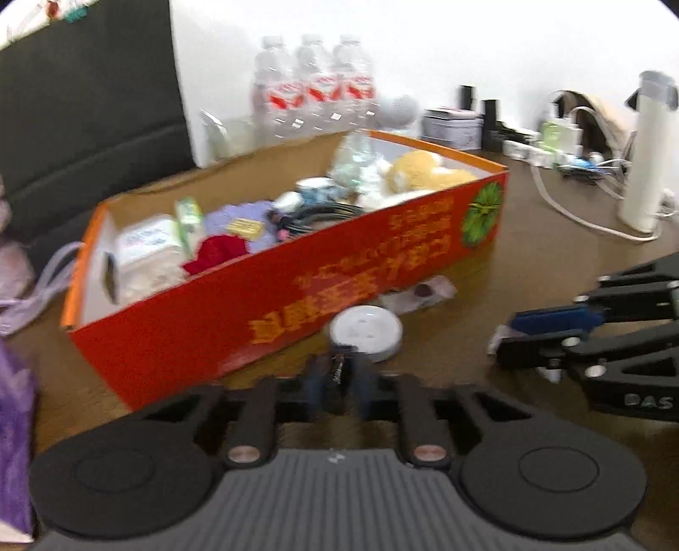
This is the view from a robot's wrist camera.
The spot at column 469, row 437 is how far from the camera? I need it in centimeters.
6.8 cm

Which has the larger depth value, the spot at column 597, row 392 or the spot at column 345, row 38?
the spot at column 345, row 38

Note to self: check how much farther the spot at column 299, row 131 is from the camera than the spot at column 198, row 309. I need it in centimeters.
28.6 cm

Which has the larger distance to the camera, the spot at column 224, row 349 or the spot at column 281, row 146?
the spot at column 281, row 146

